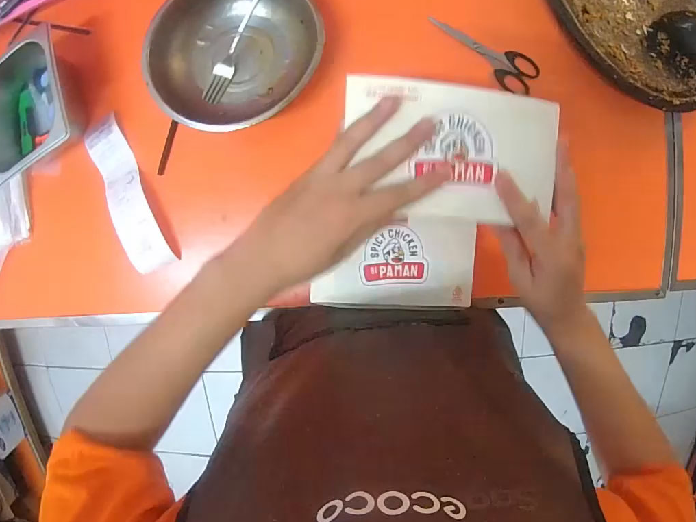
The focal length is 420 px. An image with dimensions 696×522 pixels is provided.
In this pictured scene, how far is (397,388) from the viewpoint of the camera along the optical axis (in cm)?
29.8

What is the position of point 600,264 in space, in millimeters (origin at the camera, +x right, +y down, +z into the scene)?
(365, -1, 531)

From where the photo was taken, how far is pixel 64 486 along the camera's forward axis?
0.229 meters

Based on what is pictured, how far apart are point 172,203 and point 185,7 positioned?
0.824 ft

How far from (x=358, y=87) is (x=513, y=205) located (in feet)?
0.518

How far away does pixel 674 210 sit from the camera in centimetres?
51.8

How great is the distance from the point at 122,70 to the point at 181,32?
0.387 feet

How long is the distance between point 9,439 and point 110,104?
178.9 cm

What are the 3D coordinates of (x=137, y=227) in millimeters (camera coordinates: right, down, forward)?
(-267, -47, 488)

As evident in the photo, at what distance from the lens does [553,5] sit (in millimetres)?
425

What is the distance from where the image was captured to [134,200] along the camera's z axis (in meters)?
0.487

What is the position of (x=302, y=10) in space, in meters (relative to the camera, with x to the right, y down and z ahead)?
(-0.057, -0.312, 0.454)

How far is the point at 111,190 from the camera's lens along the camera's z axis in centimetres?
48.8

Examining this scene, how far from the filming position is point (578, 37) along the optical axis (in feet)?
1.382

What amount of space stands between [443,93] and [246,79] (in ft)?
0.911

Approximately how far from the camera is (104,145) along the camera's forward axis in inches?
18.89

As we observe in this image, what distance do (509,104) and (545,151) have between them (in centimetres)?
5.0

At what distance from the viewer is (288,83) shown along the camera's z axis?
1.568 ft
